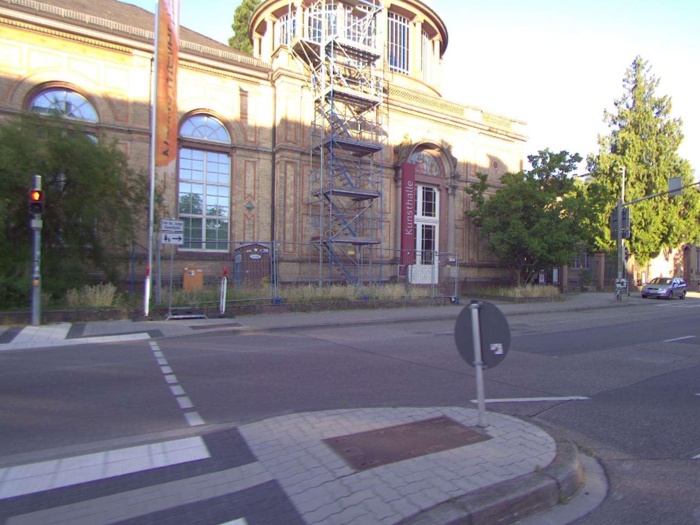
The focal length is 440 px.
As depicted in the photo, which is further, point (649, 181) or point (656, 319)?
point (649, 181)

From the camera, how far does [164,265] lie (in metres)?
18.1

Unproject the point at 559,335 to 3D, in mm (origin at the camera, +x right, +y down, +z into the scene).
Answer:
(5073, 1685, 10349)

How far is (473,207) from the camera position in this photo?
23645 mm

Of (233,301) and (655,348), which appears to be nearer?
(655,348)

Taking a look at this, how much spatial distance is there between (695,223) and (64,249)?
42.8 m

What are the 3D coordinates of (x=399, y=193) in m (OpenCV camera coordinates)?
(2.12, -2.83, 18.71)

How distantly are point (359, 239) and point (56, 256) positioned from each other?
10.8 metres

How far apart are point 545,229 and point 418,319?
14953mm

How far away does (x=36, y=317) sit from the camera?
11280 mm

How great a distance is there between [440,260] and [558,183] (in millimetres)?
7886

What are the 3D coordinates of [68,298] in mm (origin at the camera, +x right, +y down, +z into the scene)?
(-7472, 921, 12194)

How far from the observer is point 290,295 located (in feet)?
49.1

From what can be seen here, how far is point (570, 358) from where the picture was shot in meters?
7.47

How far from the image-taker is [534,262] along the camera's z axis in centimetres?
2578

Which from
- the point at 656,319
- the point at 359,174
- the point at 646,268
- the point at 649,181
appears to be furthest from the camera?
the point at 646,268

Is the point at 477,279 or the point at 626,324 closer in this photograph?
the point at 626,324

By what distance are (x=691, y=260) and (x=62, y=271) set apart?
57.7m

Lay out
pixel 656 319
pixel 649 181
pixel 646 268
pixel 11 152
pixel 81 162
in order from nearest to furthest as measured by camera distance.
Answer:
pixel 11 152 → pixel 81 162 → pixel 656 319 → pixel 649 181 → pixel 646 268

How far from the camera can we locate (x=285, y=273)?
63.8 feet

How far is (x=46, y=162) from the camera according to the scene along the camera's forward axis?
11.6 meters

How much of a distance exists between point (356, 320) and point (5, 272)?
9437 mm

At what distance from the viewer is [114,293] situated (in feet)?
47.2
